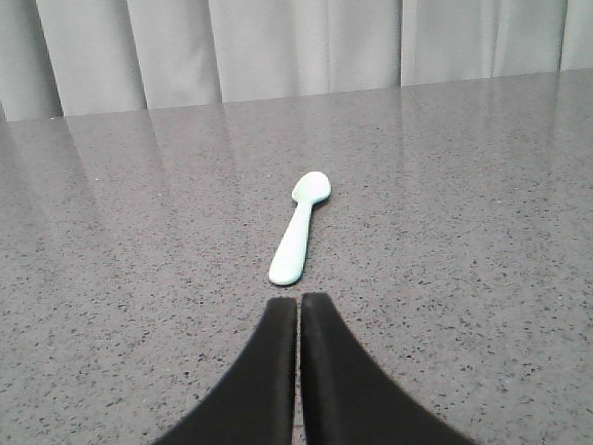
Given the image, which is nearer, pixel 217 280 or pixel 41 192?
pixel 217 280

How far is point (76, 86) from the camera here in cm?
78.9

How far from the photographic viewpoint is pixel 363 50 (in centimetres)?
75.1

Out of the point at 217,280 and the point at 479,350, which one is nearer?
the point at 479,350

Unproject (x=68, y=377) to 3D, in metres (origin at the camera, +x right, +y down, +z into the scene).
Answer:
(-0.120, 0.082, 0.276)

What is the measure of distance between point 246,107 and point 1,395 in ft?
1.81

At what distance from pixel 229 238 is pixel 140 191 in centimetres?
15.0

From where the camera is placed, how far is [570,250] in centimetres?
33.2

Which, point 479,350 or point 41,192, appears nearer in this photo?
point 479,350

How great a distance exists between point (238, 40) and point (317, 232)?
18.25 inches

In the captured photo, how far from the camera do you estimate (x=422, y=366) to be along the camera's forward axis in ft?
0.84

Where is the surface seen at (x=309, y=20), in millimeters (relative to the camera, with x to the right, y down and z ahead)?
(19, -294, 736)

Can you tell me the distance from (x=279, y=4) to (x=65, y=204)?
1.401 feet

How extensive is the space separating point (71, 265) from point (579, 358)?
1.081 ft

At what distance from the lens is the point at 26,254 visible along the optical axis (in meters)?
0.41

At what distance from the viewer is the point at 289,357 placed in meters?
0.09

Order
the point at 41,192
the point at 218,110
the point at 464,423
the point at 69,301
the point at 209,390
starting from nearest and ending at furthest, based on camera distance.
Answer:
the point at 464,423, the point at 209,390, the point at 69,301, the point at 41,192, the point at 218,110

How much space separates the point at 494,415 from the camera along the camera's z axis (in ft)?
0.74

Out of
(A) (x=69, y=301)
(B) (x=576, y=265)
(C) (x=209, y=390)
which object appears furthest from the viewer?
(A) (x=69, y=301)

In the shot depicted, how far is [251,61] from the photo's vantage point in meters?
0.76

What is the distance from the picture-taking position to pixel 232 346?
0.28 meters

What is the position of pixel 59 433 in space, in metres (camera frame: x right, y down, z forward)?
(-0.110, 0.097, 0.244)

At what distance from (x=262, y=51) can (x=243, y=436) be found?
74.6 centimetres
